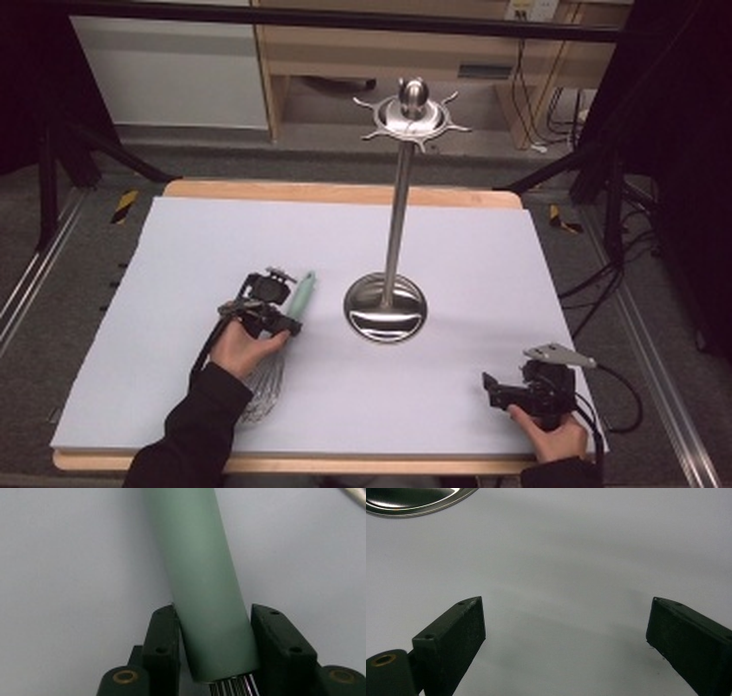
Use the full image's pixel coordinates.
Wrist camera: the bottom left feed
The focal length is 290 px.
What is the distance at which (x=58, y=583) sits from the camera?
0.12m

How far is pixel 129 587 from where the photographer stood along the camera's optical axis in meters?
0.12

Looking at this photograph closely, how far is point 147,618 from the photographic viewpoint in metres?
0.12

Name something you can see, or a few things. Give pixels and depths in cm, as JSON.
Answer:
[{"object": "green handle", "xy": [205, 579], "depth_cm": 8.1}]

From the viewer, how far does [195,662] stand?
0.265 feet

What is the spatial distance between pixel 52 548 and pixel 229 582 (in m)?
0.08

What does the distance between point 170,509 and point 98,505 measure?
55 mm

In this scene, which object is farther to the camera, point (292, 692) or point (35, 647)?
point (35, 647)

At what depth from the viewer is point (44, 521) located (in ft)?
0.40

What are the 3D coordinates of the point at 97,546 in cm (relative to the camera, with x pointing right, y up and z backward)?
(-3.6, 1.9, -12.3)

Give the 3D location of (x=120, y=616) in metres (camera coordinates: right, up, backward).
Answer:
(-0.025, -0.010, -0.117)

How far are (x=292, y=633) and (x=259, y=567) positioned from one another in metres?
0.06

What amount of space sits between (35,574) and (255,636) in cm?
8.9

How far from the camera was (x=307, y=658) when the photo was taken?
0.222 feet

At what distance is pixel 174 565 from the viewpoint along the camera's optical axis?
84mm

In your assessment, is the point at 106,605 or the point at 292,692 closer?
the point at 292,692

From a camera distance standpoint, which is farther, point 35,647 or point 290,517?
point 290,517

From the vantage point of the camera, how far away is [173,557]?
0.08 metres
